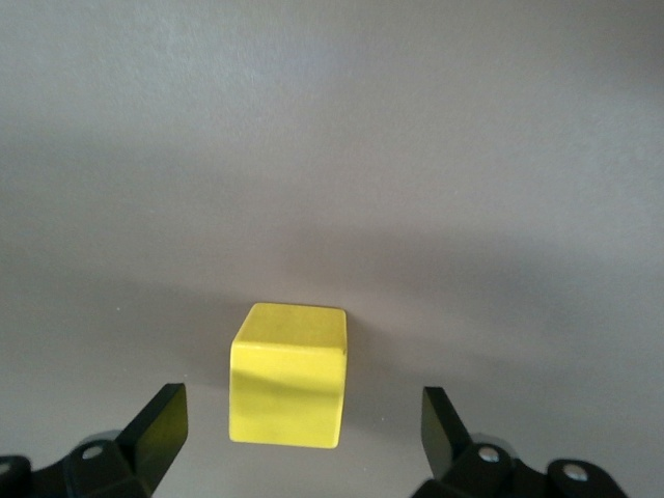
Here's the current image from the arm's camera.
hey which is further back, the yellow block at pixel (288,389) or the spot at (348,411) the spot at (348,411)
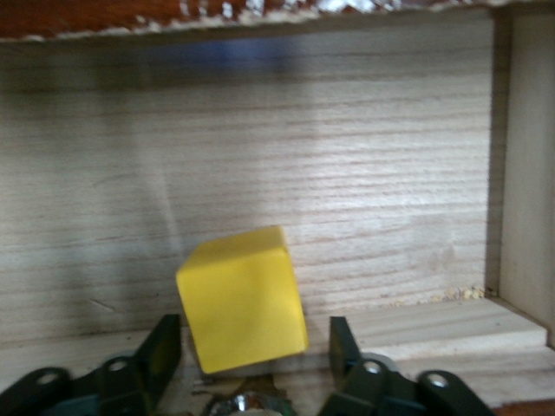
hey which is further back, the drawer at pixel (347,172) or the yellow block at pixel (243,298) the drawer
